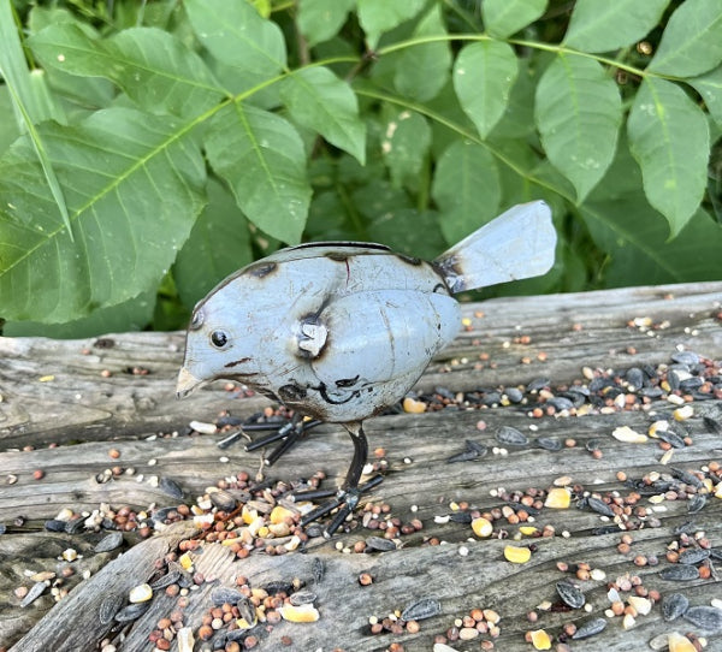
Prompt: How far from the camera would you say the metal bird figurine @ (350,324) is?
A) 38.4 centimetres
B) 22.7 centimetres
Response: A

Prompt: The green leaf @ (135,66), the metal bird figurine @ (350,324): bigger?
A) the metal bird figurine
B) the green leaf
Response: A

